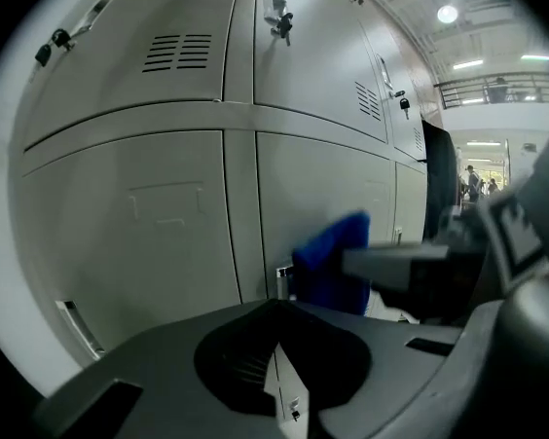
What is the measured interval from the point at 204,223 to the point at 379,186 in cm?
27.3

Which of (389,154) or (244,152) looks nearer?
(244,152)

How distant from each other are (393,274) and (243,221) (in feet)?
0.449

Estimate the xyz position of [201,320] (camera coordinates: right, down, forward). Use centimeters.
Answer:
(-4.1, 5.7, 6.8)

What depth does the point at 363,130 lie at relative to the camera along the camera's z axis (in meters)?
0.194

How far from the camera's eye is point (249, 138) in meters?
0.135

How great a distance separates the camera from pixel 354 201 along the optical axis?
20.2 cm

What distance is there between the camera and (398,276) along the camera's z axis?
0.264 feet

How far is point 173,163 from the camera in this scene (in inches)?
4.45

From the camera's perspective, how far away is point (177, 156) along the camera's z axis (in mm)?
113

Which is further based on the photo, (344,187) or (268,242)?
(344,187)

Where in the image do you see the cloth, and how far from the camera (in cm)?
[332, 263], 13.0 cm

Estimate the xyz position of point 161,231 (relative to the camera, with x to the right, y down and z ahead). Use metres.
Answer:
(-0.104, 0.010, 0.116)

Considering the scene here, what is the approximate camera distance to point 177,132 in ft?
0.359

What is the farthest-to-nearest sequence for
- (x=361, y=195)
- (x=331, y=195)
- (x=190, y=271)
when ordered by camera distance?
(x=361, y=195), (x=331, y=195), (x=190, y=271)

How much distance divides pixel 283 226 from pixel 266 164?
6.9 centimetres

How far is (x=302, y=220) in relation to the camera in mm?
170

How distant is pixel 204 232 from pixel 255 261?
6.1 centimetres
